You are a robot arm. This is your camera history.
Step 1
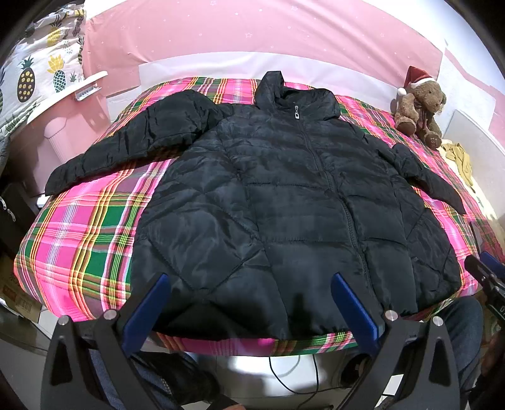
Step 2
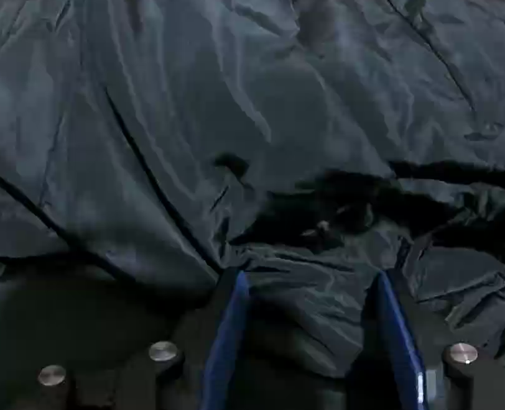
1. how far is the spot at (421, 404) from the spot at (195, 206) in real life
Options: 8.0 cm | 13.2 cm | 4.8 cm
8.0 cm
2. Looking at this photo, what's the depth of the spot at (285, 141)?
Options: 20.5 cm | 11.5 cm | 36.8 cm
11.5 cm
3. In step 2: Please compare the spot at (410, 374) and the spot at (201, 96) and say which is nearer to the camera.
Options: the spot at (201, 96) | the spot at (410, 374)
the spot at (410, 374)
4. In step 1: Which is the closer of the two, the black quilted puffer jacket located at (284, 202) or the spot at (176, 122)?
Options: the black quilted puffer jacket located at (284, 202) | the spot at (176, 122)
the black quilted puffer jacket located at (284, 202)
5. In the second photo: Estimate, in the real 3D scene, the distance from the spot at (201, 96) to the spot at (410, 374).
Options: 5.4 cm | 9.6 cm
9.6 cm
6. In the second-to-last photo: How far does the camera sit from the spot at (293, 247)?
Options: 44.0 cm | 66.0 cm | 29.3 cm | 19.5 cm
19.5 cm
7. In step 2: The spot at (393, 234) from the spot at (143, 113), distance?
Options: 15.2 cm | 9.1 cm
9.1 cm
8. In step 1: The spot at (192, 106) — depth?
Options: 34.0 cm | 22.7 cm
34.0 cm
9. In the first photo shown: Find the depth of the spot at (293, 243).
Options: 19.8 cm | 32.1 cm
19.8 cm
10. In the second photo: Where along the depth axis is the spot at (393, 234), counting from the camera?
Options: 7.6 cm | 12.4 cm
12.4 cm
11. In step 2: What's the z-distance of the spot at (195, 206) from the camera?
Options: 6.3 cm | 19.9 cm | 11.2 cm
11.2 cm
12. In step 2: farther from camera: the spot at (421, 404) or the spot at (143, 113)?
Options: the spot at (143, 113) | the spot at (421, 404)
the spot at (143, 113)
